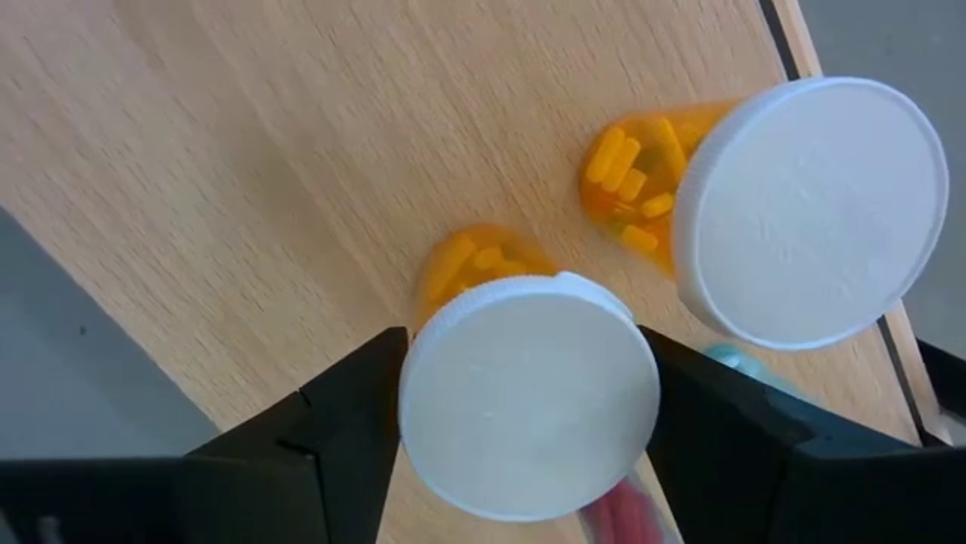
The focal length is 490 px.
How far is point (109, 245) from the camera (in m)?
0.13
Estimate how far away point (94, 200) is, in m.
0.12
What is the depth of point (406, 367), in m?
0.08
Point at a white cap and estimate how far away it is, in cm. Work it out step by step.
Position in the image: (809, 210)
Opposite edges: (675, 213), (944, 213)
Size in the image = 944 − 675 = 269 px
Real size ≈ 4.5 cm
Distance from the camera = focal length × real size ÷ size in the image = 490 × 4.5 ÷ 269 = 8.2 cm
